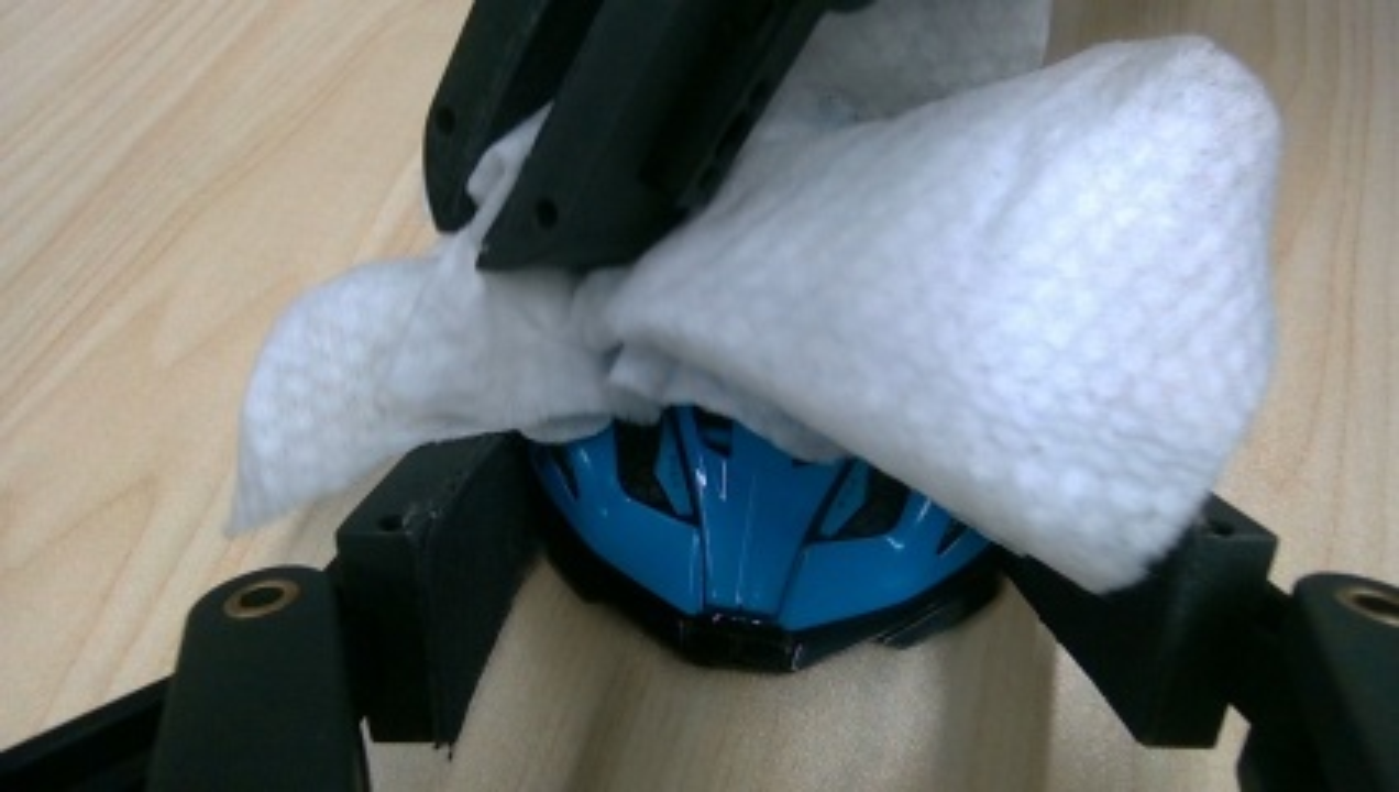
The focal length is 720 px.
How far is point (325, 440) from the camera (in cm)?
8.3
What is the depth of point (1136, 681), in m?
0.066
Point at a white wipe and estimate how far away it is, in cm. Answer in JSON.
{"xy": [955, 295], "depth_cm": 6.3}
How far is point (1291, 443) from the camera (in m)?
0.110
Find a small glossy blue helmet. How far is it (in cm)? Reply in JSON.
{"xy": [773, 556], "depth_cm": 8.1}
